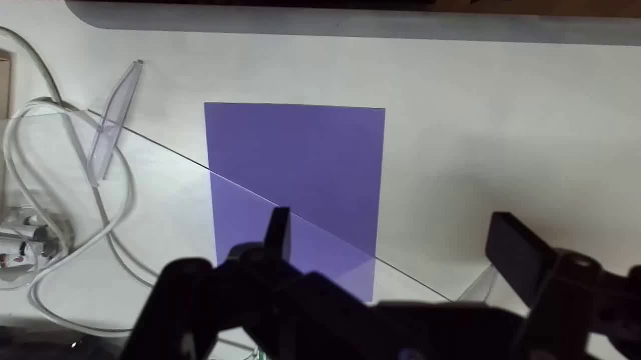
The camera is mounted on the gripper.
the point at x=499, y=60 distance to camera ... 50.2 cm
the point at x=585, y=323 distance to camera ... 8.3 cm
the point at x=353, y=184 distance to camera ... 56.3 cm
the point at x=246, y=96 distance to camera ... 52.5 cm
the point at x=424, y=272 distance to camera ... 60.7 cm
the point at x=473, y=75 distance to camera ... 50.9 cm
